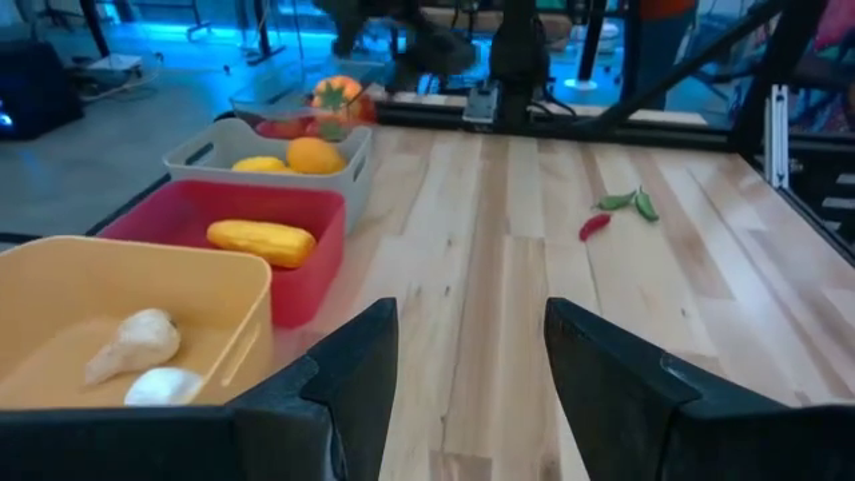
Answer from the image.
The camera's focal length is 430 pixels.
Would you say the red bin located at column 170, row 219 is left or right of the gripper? left
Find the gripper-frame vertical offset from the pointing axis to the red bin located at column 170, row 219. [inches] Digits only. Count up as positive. -3
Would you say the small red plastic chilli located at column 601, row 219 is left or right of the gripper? right
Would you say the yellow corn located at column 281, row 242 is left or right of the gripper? left
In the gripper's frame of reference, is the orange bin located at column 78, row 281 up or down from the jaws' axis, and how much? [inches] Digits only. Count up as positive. -3
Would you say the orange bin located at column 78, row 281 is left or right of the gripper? left
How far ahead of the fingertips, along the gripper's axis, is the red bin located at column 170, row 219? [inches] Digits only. 12
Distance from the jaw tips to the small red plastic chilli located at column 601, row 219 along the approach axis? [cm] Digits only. 38
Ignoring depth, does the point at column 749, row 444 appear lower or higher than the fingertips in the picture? lower
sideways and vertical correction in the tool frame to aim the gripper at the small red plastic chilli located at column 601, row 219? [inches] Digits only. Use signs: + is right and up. [7, -3]
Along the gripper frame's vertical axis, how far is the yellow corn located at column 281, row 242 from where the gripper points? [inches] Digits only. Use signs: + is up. -3
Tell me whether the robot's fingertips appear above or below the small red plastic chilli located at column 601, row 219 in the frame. below
